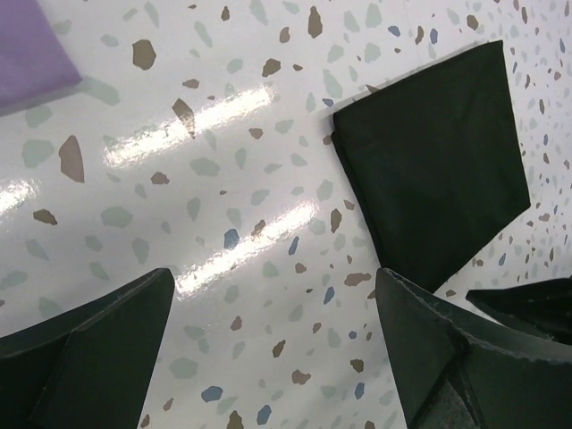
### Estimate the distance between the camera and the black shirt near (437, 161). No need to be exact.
35 centimetres

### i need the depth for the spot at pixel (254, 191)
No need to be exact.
26 centimetres

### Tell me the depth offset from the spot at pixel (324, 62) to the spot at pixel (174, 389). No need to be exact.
-5 centimetres

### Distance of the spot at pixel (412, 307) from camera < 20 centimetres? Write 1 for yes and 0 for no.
1

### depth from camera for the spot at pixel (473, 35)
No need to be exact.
39 centimetres

